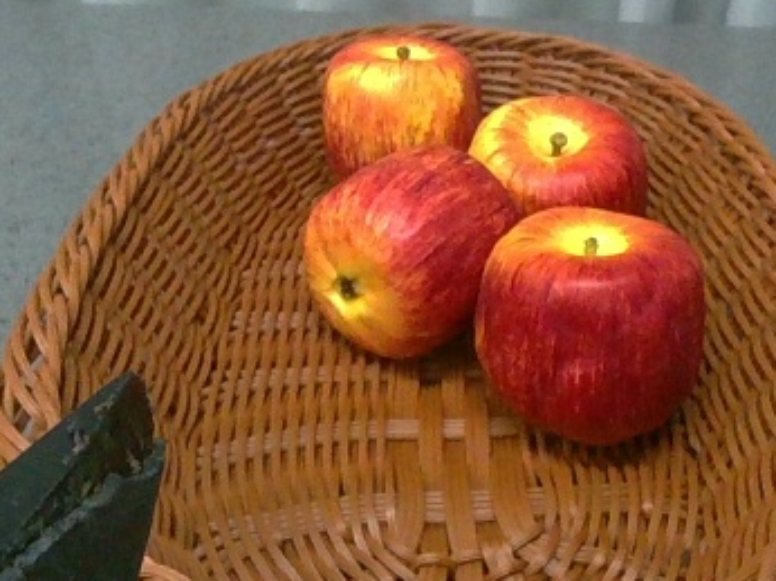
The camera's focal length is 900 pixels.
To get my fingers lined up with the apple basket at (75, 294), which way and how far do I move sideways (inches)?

Maybe 4.3 in to the left.

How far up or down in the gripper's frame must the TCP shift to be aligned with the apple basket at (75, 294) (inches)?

Move the gripper 3.3 in down.

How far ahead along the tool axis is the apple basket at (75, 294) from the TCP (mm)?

130 mm.

